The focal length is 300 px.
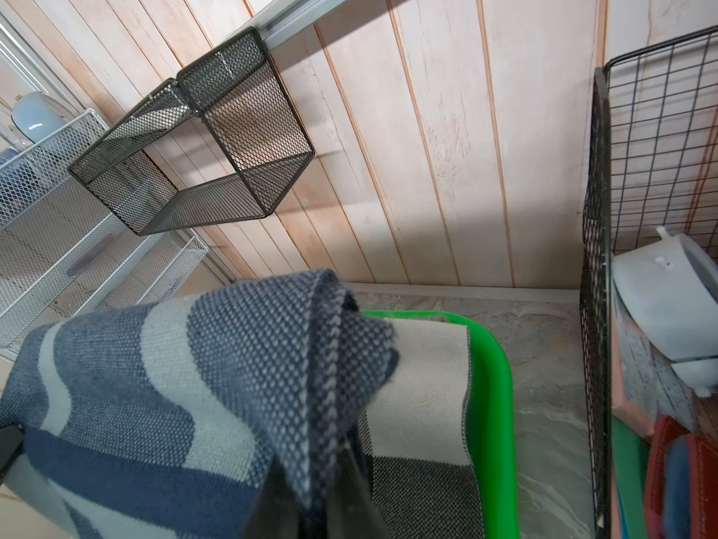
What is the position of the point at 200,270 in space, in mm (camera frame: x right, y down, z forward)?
(-372, 1, 659)

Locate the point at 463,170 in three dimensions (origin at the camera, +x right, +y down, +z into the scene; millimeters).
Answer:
(120, -110, 378)

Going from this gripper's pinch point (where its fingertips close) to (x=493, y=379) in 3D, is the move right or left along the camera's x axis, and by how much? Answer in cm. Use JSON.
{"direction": "right", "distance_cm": 12.9}

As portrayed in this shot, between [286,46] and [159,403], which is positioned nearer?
[159,403]

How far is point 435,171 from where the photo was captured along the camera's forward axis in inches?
15.41

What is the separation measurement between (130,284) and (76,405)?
0.47 meters

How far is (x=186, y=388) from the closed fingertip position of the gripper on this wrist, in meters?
0.06

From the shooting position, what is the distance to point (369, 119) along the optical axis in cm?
37.4

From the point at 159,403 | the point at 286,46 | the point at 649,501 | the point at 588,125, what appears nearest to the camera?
the point at 159,403

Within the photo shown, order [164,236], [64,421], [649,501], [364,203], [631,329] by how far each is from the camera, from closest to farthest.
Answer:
1. [64,421]
2. [649,501]
3. [631,329]
4. [364,203]
5. [164,236]

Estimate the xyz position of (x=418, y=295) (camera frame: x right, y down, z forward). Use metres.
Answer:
(0.092, 0.039, 0.508)

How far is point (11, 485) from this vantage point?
0.19 m

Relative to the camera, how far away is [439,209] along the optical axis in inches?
16.85

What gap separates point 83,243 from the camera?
18.17 inches

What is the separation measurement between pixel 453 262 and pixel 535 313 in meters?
0.12

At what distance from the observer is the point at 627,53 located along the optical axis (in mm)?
257

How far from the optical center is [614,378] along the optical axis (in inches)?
9.01

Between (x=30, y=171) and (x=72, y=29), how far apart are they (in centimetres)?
20.6

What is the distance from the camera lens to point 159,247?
0.58m

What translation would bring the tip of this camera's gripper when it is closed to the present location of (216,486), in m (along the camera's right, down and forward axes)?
(-0.049, 0.038, 0.029)

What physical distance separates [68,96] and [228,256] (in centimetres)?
40.2

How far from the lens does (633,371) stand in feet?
0.79

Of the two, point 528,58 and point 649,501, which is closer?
point 649,501

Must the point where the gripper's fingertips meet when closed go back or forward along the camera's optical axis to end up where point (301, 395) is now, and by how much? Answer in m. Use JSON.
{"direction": "back", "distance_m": 0.026}

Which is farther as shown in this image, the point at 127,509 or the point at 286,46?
the point at 286,46

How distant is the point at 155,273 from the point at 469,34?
24.80 inches

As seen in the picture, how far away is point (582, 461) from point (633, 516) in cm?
10.1
